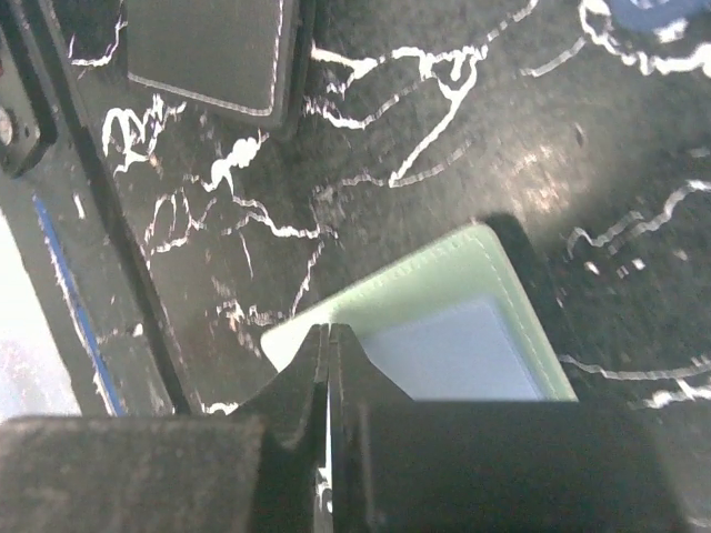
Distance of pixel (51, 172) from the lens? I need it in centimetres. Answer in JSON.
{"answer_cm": 26.7}
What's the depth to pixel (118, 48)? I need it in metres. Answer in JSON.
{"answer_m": 0.197}
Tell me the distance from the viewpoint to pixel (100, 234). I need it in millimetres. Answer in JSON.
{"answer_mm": 250}
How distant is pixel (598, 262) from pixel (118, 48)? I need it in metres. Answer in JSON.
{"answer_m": 0.198}
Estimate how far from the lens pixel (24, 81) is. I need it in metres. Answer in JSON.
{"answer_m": 0.248}
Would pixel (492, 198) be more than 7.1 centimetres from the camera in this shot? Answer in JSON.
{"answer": true}
